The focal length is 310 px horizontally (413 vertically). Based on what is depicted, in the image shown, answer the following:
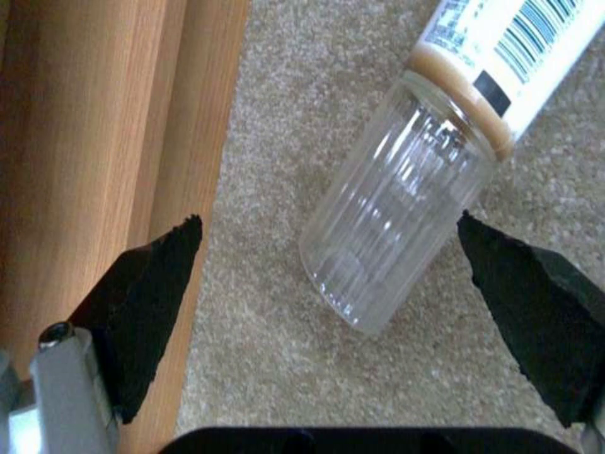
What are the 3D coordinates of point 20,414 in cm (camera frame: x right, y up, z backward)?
(-5.7, -2.8, -6.3)

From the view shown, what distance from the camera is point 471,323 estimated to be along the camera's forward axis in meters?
0.148

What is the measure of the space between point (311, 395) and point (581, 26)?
0.180 m

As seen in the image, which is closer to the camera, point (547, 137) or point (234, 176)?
point (547, 137)

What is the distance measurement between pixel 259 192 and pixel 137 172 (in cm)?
7.8

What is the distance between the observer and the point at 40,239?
0.800 feet

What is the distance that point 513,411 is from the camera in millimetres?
138

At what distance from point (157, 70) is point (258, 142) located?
0.240 ft

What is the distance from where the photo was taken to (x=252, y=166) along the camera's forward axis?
0.745 feet

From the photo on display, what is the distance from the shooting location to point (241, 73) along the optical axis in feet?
0.782

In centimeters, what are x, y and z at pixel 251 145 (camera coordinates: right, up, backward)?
(-3.8, 4.6, -22.9)

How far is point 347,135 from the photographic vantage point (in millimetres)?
188

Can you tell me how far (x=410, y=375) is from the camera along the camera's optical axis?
0.530 feet

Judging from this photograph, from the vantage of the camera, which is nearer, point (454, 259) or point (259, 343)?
point (454, 259)

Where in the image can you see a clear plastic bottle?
[394,252]

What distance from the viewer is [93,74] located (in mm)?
213

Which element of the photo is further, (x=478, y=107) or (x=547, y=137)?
(x=547, y=137)

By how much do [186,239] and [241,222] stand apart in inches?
4.71
